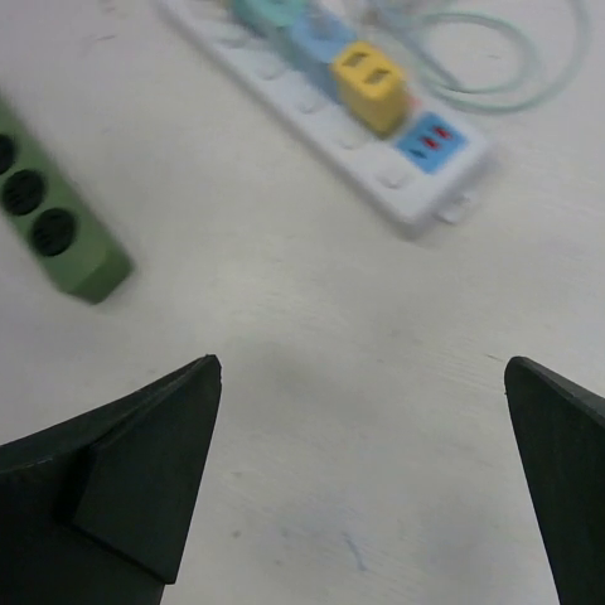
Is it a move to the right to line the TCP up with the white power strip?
Yep.
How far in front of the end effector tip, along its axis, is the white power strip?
17.0 cm.
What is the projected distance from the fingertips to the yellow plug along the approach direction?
19.3 cm.
